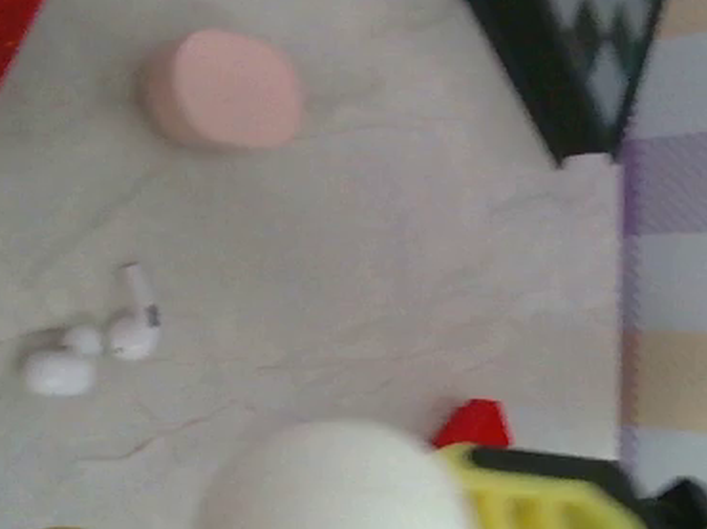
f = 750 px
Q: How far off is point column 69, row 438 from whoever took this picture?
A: The camera sees point column 69, row 438 at a depth of 25.0 centimetres.
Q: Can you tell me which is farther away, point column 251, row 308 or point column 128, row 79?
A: From the camera's viewpoint, the farther of point column 251, row 308 and point column 128, row 79 is point column 251, row 308.
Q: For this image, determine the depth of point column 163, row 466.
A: Point column 163, row 466 appears at a camera distance of 27.7 centimetres.
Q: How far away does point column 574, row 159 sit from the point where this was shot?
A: In camera coordinates, point column 574, row 159 has a depth of 54.0 centimetres.
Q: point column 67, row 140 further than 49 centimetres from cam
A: No.
